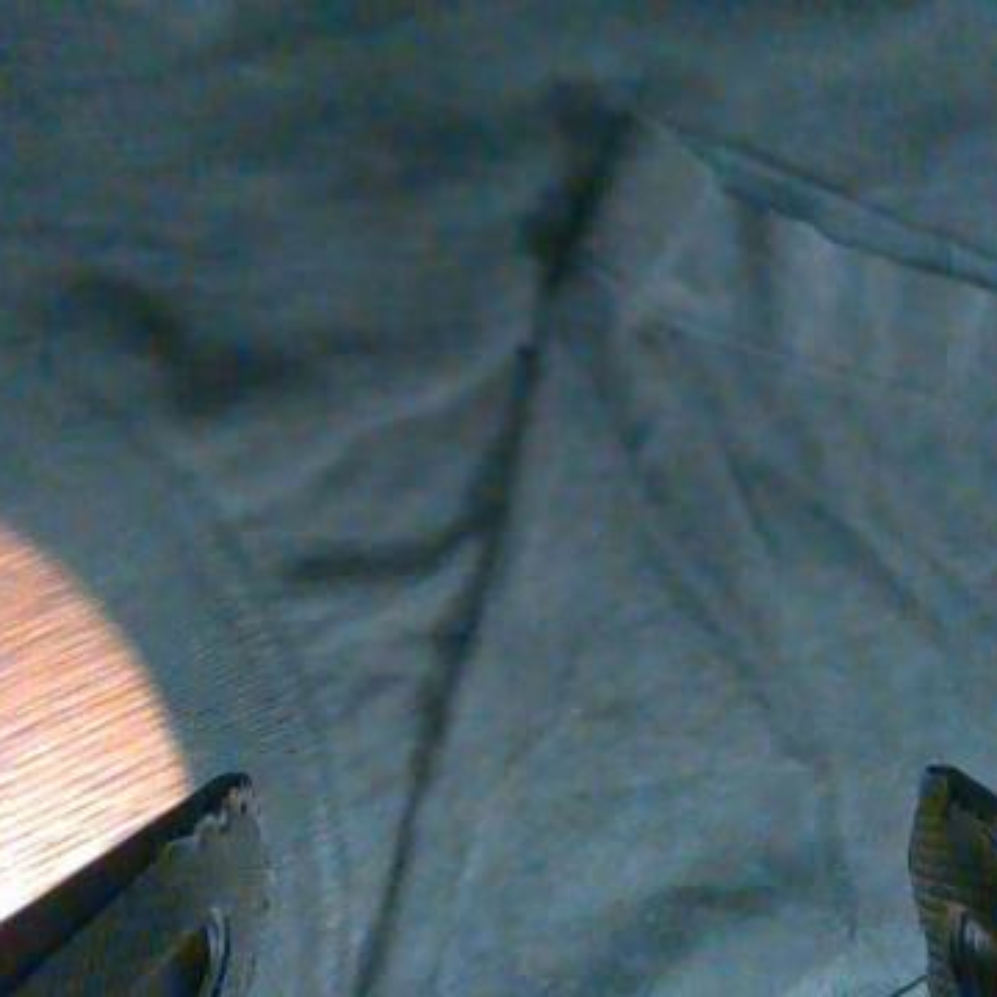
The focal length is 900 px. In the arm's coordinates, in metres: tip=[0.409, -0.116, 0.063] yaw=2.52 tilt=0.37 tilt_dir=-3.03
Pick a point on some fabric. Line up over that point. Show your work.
Fabric: pixel (688, 411)
Where the gripper would land: (482, 599)
Gap right in the picture: about 0.039 m
Gap up in the picture: about 0.034 m
Picture right, in the arm's axes = (cos(yaw), sin(yaw)) = (cos(2.52), sin(2.52)) = (-0.813, 0.582)
Picture up, in the arm's axes = (-sin(yaw), cos(yaw)) = (-0.582, -0.813)
Move = gap right * picture right + gap up * picture up = 0.039 * (-0.813, 0.582) + 0.034 * (-0.582, -0.813) = (-0.051, -0.005) m
Goal = tip + move = (0.409, -0.116) + (-0.051, -0.005) = (0.358, -0.121) m
Length of the move = sqrt((-0.051)^2 + (-0.005)^2) = 0.051 m
Lined up before moving (within 0.02 m)? 0.051 >= 0.02, so no
